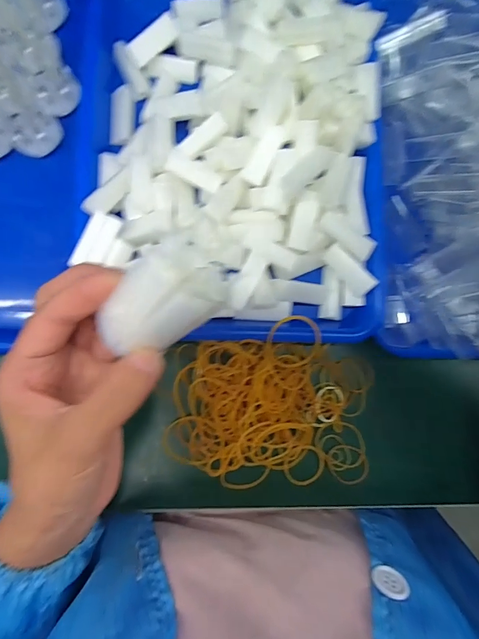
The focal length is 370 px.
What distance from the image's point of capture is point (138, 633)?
0.192m

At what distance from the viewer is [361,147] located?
308 millimetres

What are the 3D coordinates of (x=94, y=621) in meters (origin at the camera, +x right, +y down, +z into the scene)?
(-0.074, 0.155, 0.194)

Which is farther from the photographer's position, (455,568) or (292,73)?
(455,568)

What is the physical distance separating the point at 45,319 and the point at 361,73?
312 millimetres

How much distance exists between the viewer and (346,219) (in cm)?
29.8

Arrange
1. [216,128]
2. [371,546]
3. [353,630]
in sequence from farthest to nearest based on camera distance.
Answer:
[216,128], [371,546], [353,630]

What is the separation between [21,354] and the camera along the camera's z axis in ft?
0.582

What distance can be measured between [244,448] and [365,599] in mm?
118

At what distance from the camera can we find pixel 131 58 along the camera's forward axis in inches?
11.95

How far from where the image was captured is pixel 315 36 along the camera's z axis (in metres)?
0.299

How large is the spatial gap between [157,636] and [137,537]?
0.071 m

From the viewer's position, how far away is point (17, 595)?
0.682 ft

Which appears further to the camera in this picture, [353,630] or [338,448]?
[338,448]

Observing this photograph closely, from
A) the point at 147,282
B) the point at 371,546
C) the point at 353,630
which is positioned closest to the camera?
the point at 147,282

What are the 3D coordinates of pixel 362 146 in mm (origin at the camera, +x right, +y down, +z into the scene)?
(102, -145, 307)

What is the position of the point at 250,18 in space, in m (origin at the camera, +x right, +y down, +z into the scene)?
(0.009, -0.247, 0.296)

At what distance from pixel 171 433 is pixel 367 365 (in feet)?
0.588

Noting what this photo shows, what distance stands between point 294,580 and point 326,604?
0.021 m

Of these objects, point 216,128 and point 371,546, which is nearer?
point 371,546

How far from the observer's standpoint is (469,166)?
307mm

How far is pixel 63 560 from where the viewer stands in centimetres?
21.8

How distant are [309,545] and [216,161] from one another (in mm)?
292
